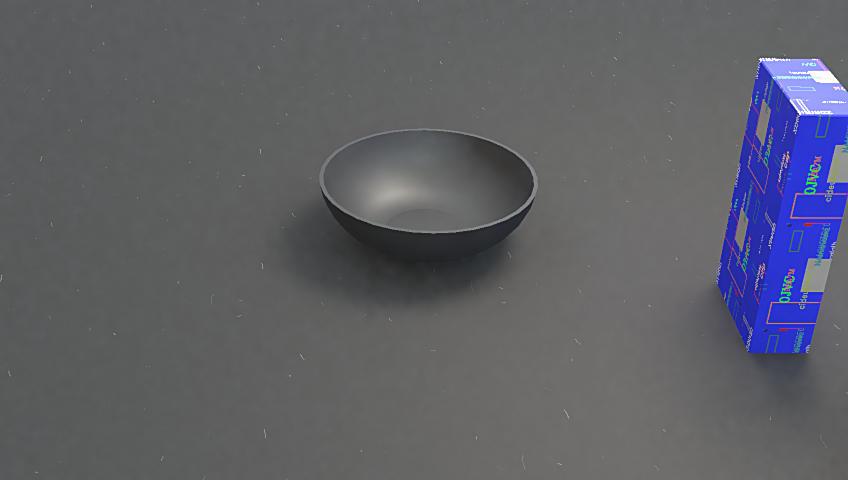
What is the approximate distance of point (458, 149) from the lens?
0.928 metres

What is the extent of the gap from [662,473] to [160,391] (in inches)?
12.22

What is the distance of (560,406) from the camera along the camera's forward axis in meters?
0.715

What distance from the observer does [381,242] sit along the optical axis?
0.809 meters

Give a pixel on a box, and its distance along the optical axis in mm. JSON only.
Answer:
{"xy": [786, 205], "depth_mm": 707}

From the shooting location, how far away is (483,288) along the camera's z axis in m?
0.825

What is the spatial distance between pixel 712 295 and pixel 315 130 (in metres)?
0.397

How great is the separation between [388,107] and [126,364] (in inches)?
16.94

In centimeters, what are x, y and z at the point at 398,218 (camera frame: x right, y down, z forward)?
(-2.0, -1.7, 89.8)

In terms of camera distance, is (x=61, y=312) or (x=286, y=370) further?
(x=61, y=312)

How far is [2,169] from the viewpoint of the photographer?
0.957 meters

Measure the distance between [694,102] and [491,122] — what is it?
0.682 ft

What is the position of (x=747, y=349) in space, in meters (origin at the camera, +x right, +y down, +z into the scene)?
(0.217, 0.074, 0.769)

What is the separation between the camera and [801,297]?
2.441 ft

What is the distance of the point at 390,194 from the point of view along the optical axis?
91.8 cm

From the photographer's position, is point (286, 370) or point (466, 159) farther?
point (466, 159)

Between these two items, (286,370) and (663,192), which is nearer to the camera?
(286,370)

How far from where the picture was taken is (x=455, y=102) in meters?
1.096
